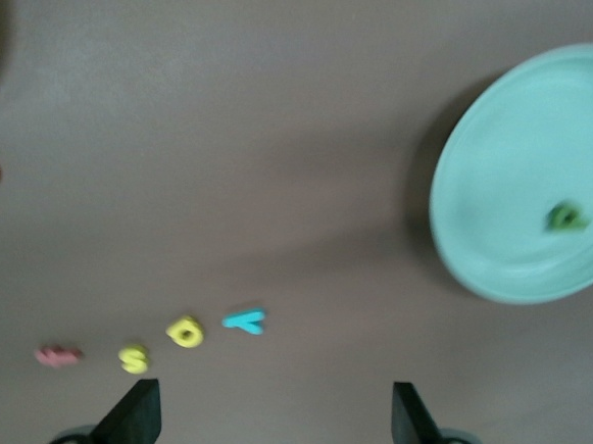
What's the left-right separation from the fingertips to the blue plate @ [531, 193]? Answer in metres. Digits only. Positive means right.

0.201

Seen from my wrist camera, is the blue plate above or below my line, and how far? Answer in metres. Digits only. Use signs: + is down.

-0.085

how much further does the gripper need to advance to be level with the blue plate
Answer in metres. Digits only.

0.174

